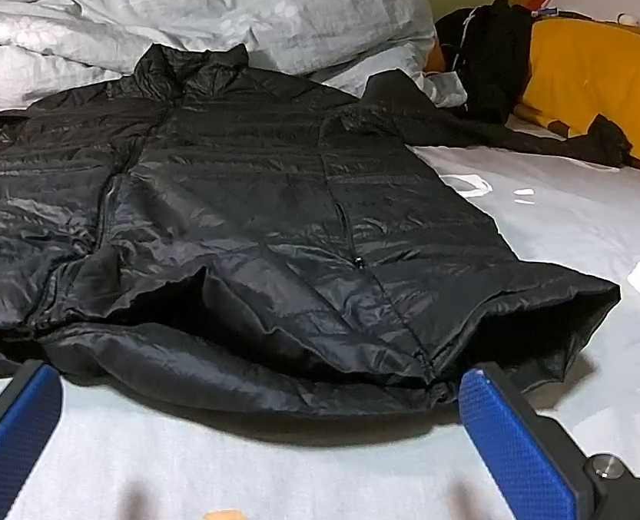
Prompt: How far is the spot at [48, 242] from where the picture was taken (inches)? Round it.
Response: 10 inches.

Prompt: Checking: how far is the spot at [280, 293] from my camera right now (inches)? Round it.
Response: 7 inches.

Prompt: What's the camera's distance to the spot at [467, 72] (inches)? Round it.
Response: 35 inches.

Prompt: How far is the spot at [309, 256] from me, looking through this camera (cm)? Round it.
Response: 26 centimetres.

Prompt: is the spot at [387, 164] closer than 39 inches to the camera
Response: Yes.

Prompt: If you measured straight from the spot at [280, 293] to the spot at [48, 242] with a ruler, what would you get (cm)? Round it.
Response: 16 centimetres.

